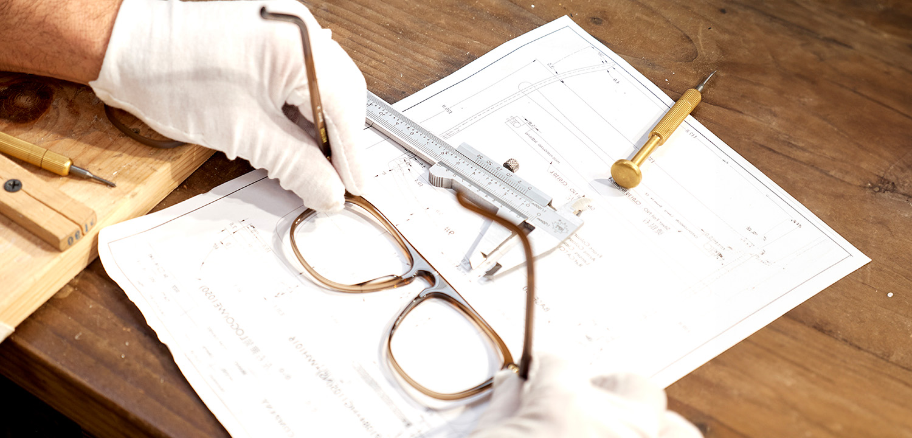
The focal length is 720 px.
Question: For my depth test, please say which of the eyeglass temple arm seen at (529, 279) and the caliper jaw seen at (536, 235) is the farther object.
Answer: The caliper jaw is farther.

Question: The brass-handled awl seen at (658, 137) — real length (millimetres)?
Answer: It measures roughly 86 mm.

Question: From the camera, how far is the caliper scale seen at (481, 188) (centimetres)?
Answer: That's 38.9 cm.

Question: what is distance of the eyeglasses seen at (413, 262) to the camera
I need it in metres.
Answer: Estimated at 0.364 m.

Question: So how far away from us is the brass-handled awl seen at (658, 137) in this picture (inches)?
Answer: 16.4 in from the camera.

